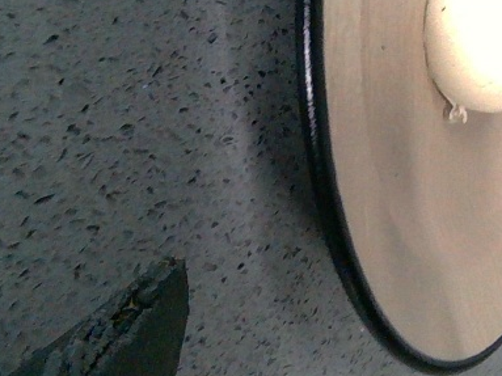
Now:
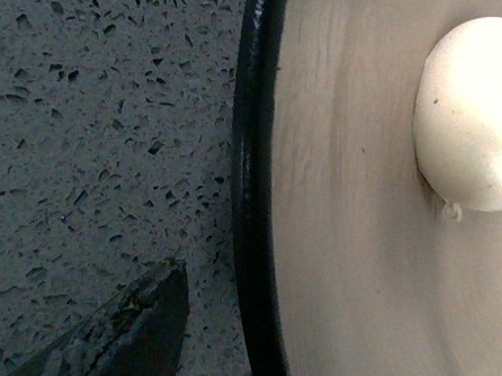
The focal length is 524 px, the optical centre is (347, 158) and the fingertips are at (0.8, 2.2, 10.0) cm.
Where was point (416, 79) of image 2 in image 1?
out of view
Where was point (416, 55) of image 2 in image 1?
out of view
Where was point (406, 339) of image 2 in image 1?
[419, 221]
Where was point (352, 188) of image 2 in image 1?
[373, 81]
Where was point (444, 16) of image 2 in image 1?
out of view
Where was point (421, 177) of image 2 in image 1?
[431, 80]
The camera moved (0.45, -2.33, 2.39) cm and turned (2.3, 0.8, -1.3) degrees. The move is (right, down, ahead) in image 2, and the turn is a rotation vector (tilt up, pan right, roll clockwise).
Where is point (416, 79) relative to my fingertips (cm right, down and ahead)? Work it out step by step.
Match in image 1: out of view, so can't triangulate
Depth by eye ~ 14.9 cm
Right of the camera = (x - centre x) * depth / focal length = (416 - 347) * 14.9 / 524 = 2.0 cm
Down from the camera = (y - centre y) * depth / focal length = (79 - 158) * 14.9 / 524 = -2.2 cm
Offset = (right, down, depth) - fingertips = (2.0, -2.2, 14.9) - (0.8, 2.2, 10.0) = (1.2, -4.4, 4.9) cm
Would closing now pinch that exact spot? no
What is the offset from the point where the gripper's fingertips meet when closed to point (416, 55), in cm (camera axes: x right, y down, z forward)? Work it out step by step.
Match in image 1: out of view, so can't triangulate
Depth by eye ~ 14.9 cm
Right of the camera = (x - centre x) * depth / focal length = (416 - 347) * 14.9 / 524 = 2.0 cm
Down from the camera = (y - centre y) * depth / focal length = (55 - 158) * 14.9 / 524 = -2.9 cm
Offset = (right, down, depth) - fingertips = (2.0, -2.9, 14.9) - (0.8, 2.2, 10.0) = (1.2, -5.1, 4.9) cm
Would closing now pinch that exact spot? no
